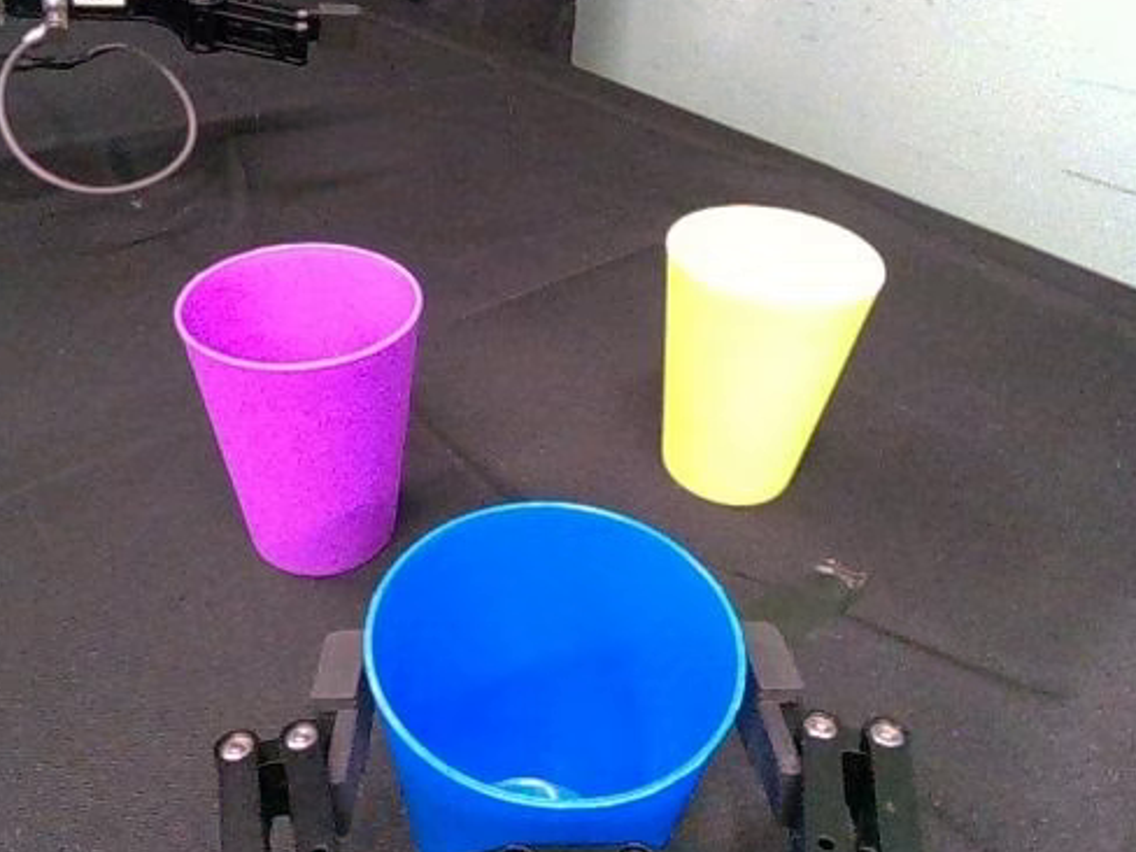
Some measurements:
the purple cup at column 301, row 331 end-to-end length	93 mm
width of the purple cup at column 301, row 331 in scene	54 mm
camera range to the blue cup at column 555, row 652	197 mm
distance from camera to the purple cup at column 301, row 331	277 mm
